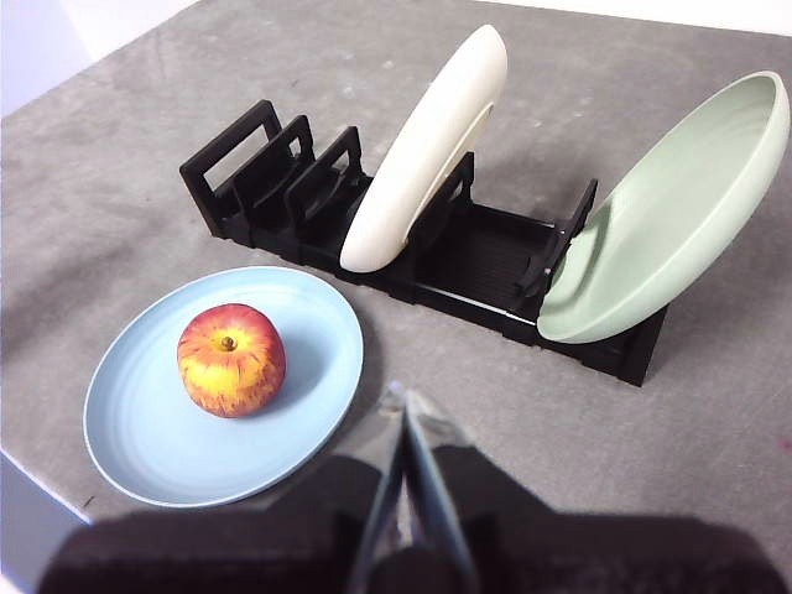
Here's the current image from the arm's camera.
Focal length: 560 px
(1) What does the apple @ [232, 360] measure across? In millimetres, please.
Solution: 66 millimetres.
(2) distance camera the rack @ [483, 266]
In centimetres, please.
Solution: 46 centimetres.
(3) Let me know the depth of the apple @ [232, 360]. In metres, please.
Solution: 0.35 metres.
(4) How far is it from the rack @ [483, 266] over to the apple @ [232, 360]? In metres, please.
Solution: 0.22 metres.
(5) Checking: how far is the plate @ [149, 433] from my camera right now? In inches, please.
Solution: 15 inches.
